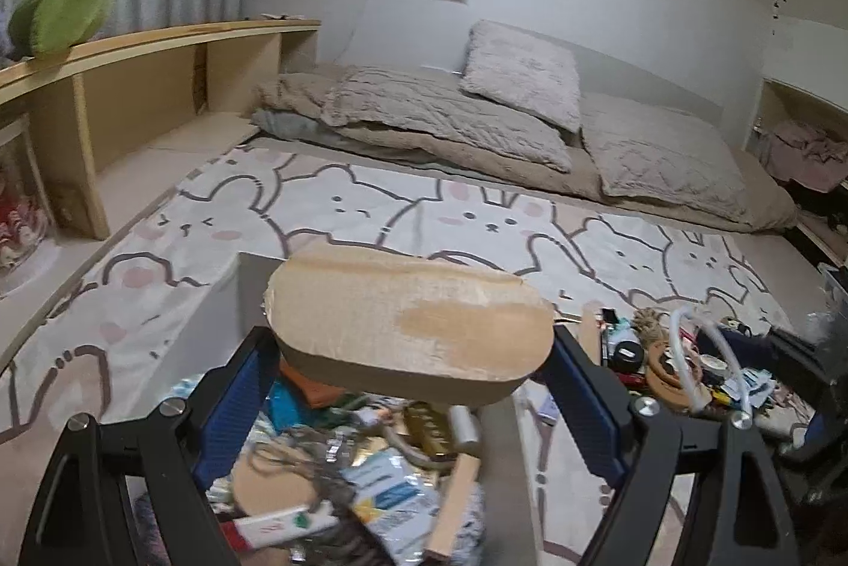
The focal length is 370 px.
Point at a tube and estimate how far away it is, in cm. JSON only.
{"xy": [283, 528], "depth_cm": 17.2}
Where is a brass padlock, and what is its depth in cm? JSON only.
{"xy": [433, 426], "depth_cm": 28.5}
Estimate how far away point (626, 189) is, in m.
0.90
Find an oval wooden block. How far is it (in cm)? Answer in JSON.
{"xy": [410, 323], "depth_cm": 9.8}
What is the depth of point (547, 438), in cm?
32.9
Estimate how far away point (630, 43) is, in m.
1.07
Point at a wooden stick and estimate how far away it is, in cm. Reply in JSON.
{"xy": [452, 510], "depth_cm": 20.3}
